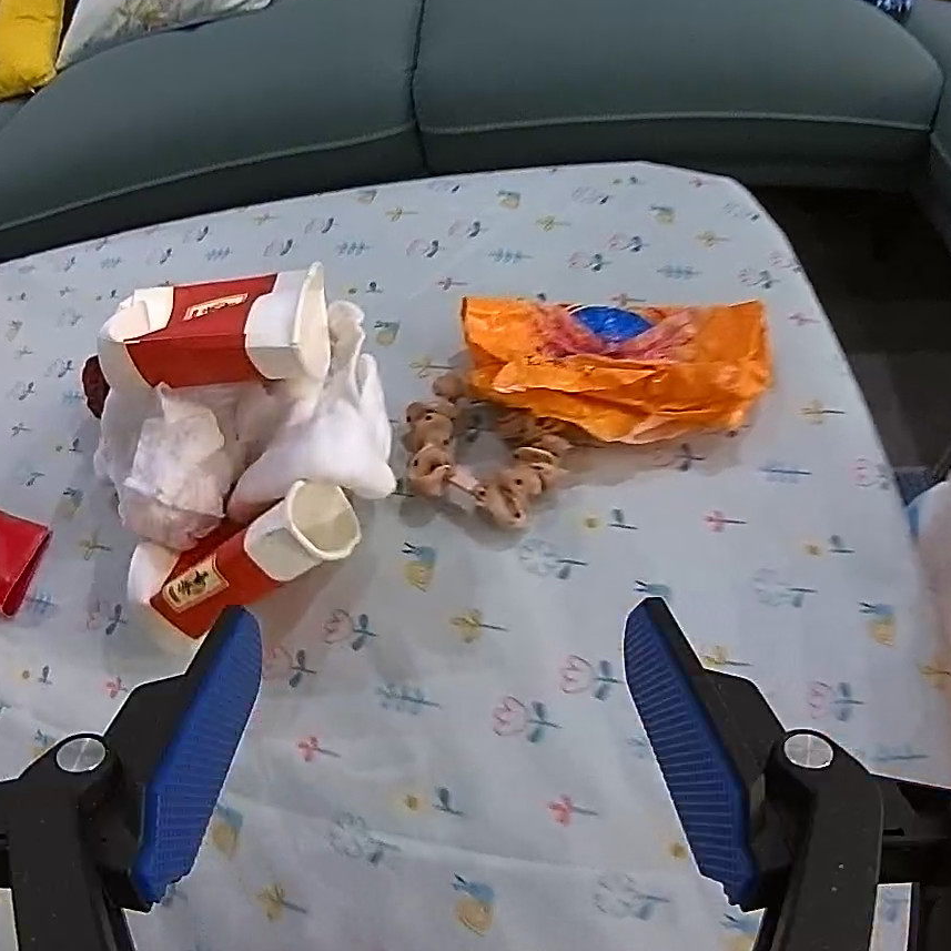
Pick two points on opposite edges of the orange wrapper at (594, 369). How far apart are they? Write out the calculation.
Physical size ≈ 13.5 cm
Endpoints: (470, 368), (771, 372)
Size in the image = √((771 − 470)² + (372 − 368)²) = 301 px
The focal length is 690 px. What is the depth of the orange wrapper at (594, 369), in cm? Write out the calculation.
Depth = focal length × physical size / size in the image = 690 × 13.5 / 301 = 30.9 cm
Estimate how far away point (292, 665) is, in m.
0.265
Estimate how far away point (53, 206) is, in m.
0.803
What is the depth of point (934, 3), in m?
0.704
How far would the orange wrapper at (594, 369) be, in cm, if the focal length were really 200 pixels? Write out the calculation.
Depth = focal length × physical size / size in the image = 200 × 13.5 / 301 = 9.0 cm
